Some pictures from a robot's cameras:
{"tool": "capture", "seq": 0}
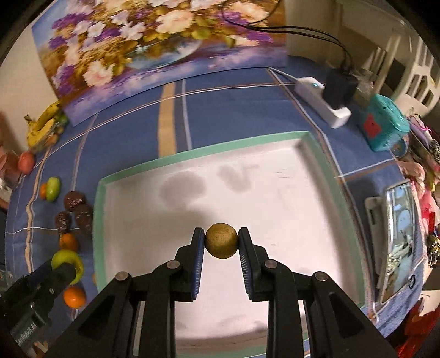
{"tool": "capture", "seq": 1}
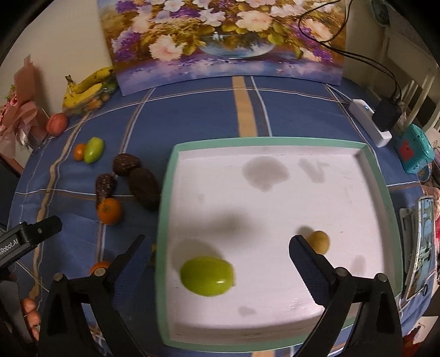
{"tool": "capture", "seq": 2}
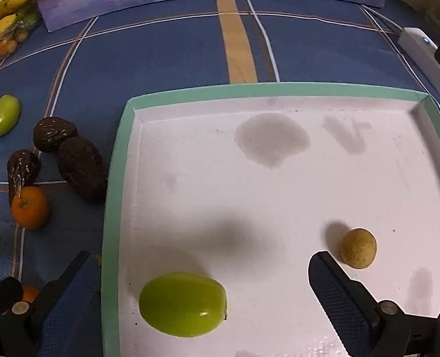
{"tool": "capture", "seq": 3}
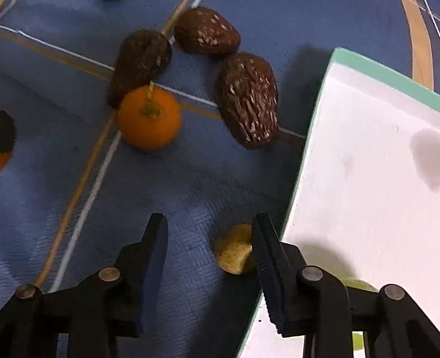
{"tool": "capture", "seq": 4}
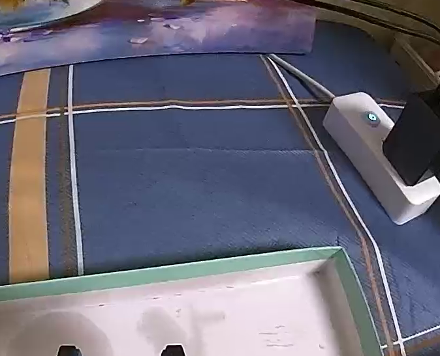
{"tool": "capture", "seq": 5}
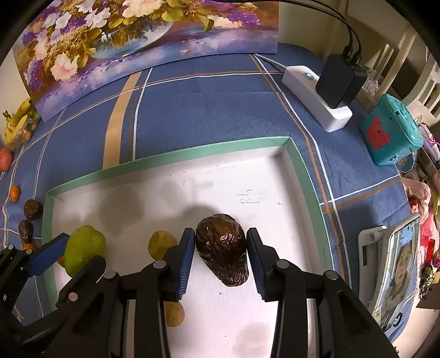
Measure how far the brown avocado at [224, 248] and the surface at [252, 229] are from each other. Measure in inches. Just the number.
0.9

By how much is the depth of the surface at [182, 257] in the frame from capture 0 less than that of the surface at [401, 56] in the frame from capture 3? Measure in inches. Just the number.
4.0

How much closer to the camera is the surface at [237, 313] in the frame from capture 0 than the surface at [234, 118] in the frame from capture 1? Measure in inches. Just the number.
4.2

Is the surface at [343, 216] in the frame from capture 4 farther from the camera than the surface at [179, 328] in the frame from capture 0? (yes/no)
yes

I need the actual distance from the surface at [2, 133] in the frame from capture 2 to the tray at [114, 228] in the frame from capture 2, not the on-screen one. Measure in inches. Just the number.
8.2

